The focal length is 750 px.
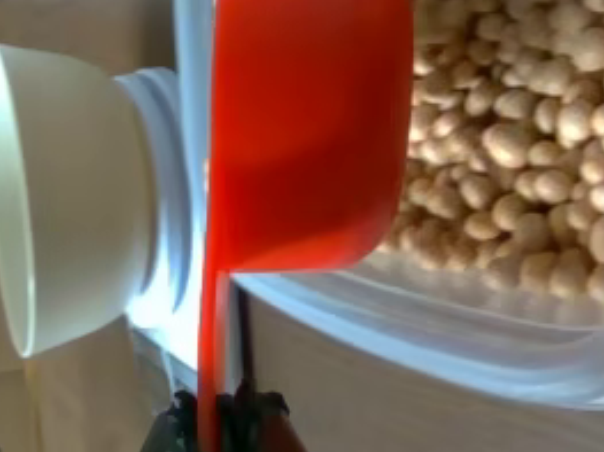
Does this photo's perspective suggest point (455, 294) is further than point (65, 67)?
No

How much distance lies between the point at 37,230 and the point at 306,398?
13.8 centimetres

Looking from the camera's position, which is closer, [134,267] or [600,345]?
[600,345]

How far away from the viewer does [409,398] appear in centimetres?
26.2

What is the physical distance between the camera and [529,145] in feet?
0.433

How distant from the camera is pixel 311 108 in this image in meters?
0.100

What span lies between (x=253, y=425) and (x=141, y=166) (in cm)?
28.5

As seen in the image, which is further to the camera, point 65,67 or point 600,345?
point 65,67

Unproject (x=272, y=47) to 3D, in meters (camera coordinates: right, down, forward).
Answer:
(-0.004, -0.024, 0.099)

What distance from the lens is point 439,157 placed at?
151mm

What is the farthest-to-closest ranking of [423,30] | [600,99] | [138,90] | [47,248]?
[138,90] → [47,248] → [423,30] → [600,99]

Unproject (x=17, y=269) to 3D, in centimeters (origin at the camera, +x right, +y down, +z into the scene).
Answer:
(-17.7, 2.7, 44.4)

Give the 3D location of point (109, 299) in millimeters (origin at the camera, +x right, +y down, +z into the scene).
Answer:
(-96, 36, 360)

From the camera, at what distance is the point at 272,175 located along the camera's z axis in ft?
0.328

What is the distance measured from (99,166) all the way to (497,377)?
256 mm

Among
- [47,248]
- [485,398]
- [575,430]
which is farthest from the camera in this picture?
[47,248]

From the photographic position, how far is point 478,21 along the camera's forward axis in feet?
0.454

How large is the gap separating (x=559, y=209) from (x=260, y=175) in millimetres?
57

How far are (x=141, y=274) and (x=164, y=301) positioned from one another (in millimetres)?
23

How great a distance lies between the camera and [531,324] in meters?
0.118

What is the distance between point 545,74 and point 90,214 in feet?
0.813

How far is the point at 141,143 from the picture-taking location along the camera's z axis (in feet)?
1.169

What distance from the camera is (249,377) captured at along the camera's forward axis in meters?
0.378
